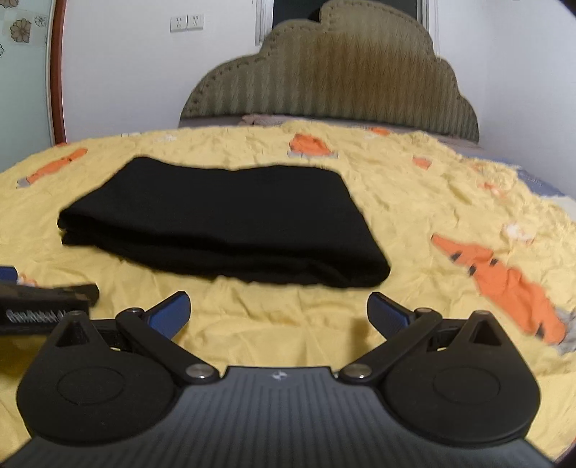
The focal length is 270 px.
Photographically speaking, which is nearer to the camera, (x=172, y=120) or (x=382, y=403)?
(x=382, y=403)

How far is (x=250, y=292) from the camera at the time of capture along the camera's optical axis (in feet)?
0.579

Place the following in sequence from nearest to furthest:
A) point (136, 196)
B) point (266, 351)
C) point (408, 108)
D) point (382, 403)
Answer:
point (382, 403) → point (266, 351) → point (136, 196) → point (408, 108)

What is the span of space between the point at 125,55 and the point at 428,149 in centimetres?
144.4

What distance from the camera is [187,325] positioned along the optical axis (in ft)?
0.483

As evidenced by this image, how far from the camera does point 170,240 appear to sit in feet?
0.601

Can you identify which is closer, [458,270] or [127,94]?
[458,270]

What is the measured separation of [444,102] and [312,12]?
41.99 inches

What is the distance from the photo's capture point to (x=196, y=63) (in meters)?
1.107

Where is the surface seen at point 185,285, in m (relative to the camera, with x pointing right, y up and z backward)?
(-0.068, -0.037, -0.178)

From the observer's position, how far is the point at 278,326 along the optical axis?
153 mm

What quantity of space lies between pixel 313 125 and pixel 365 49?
0.916 m

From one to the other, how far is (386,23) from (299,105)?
78.0 cm

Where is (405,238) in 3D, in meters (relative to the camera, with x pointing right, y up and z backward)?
(0.123, -0.006, -0.248)

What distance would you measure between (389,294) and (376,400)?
5.81 inches

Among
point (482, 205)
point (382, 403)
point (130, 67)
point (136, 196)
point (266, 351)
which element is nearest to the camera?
point (382, 403)

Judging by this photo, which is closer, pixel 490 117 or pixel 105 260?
pixel 105 260

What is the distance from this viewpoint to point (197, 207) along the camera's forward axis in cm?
22.5

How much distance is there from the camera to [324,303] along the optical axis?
6.71 inches

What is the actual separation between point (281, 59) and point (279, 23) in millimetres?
253

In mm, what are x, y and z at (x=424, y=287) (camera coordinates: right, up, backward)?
(111, -43, -185)

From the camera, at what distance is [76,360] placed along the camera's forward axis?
1.89 inches

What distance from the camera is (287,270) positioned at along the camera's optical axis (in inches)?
7.31
